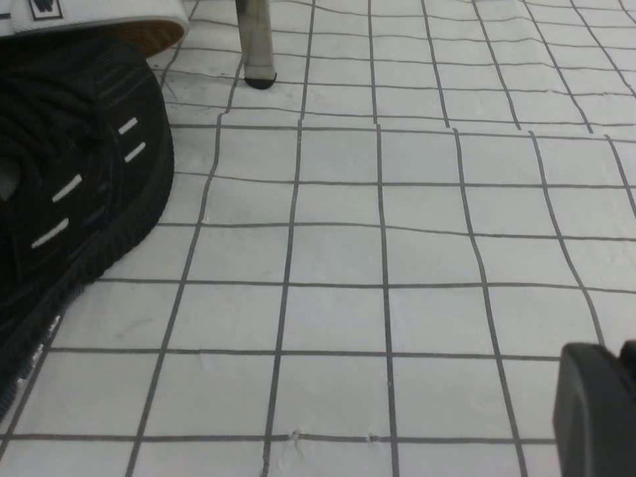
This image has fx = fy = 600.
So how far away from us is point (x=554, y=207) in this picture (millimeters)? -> From where the picture was taken, point (x=554, y=207) is about 333 mm away.
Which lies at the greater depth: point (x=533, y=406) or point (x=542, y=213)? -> Between point (x=542, y=213) and point (x=533, y=406), the one that lies farther from the camera is point (x=542, y=213).
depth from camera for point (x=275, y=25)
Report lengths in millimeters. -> The distance from the camera to point (x=275, y=25) is 496 mm.
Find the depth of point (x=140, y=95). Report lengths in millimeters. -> By my estimate, point (x=140, y=95) is 321 mm from the camera.
